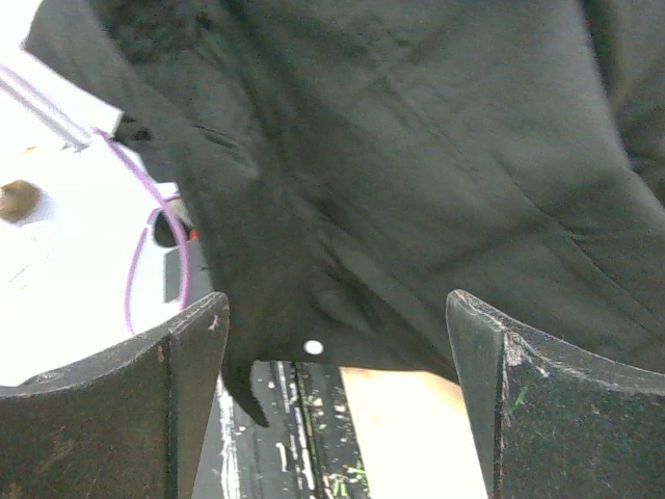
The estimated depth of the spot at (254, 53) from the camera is 6.8 inches.
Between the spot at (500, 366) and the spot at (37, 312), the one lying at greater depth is the spot at (37, 312).
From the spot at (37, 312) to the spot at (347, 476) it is 17.4 inches.
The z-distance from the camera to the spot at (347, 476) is 11.0 inches.
